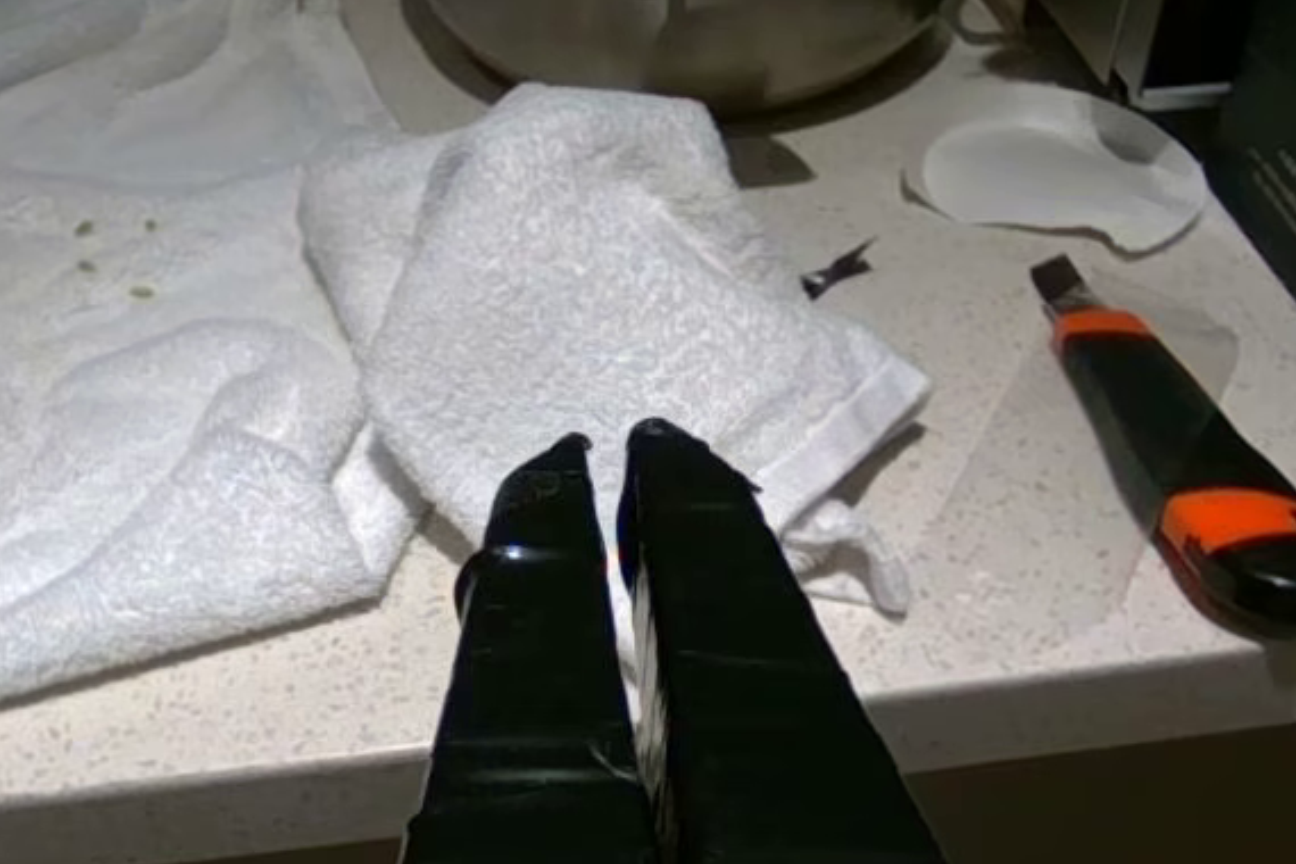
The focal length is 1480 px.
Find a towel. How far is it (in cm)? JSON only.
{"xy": [565, 294], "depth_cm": 43.0}
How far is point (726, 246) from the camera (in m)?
0.447
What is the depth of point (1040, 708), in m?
0.418
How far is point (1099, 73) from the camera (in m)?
0.575
